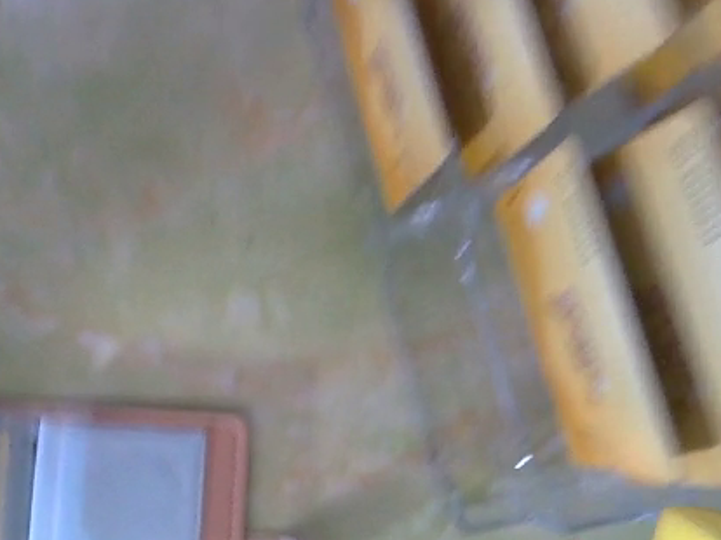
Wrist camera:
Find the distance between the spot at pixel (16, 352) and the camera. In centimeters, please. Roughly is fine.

25 cm

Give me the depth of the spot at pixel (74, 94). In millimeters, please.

264 mm

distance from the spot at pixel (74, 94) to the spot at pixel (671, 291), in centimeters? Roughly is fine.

22 cm

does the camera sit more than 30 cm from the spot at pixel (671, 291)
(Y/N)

N

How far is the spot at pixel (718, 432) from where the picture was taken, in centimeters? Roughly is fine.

17 cm

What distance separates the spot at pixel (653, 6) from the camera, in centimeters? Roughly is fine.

17 cm

